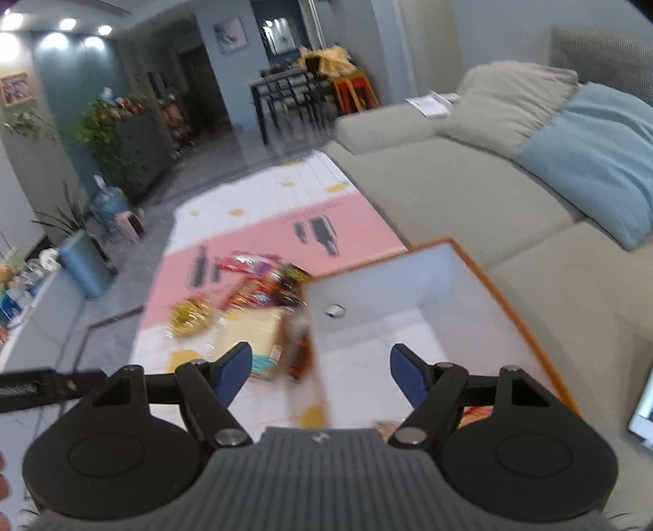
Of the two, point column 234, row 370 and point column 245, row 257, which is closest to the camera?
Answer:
point column 234, row 370
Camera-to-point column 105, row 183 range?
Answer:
7.6 feet
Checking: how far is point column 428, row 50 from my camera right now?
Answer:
6.4 feet
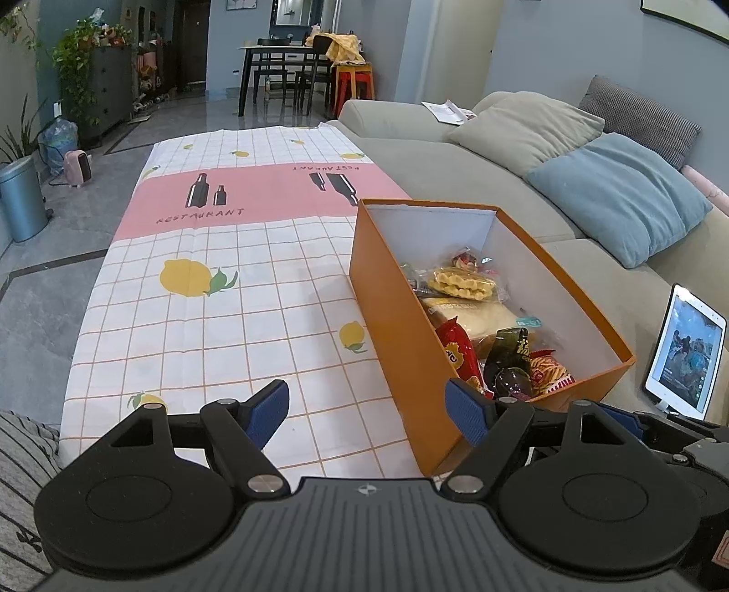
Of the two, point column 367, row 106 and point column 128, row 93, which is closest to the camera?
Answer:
point column 367, row 106
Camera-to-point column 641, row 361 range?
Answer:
1.3 feet
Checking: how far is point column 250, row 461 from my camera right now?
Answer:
0.2 feet
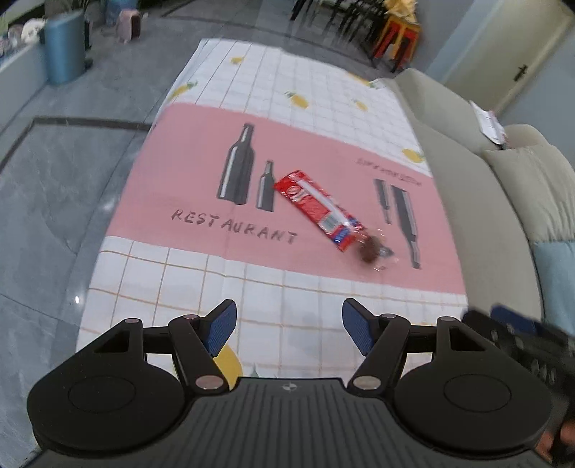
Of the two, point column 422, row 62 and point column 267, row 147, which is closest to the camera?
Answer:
point column 267, row 147
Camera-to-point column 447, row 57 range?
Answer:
5.2 feet
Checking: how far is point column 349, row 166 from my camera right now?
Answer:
1.5 feet
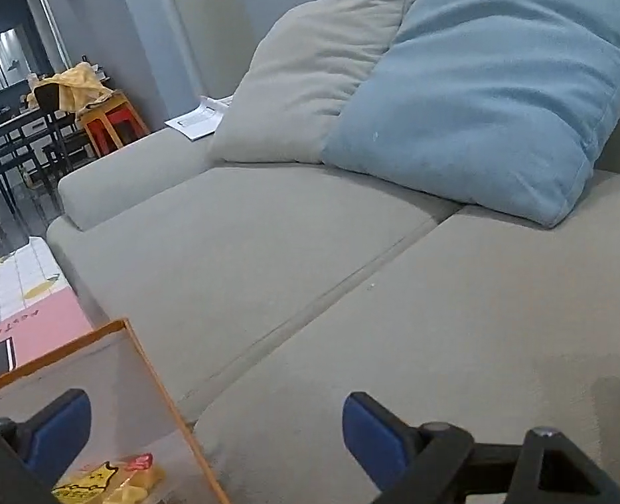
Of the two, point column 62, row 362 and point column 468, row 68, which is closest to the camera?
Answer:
point column 62, row 362
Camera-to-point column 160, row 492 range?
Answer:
0.9 feet
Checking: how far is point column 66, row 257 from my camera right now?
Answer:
2.7 feet
